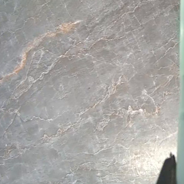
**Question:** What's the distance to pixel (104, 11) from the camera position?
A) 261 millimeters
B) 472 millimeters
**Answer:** A

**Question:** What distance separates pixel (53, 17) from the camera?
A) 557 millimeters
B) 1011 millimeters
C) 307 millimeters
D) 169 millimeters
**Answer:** C

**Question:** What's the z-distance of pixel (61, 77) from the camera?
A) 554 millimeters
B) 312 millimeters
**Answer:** B

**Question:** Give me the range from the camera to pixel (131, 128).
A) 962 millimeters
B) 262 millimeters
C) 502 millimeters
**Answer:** B

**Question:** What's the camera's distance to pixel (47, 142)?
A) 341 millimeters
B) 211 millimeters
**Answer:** A

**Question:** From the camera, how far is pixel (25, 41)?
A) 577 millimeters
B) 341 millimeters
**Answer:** B

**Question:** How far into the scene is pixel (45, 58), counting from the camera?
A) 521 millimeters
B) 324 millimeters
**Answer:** B

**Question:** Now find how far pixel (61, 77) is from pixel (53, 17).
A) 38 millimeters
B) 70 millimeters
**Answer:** B

